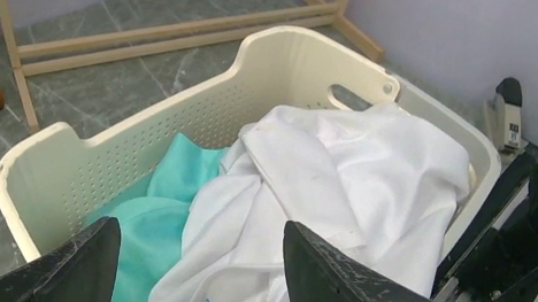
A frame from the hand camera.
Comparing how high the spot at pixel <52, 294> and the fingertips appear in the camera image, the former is lower.
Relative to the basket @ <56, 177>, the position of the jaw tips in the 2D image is lower.
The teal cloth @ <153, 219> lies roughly 24.4 cm from the fingertips.
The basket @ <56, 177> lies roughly 26.0 cm from the fingertips.
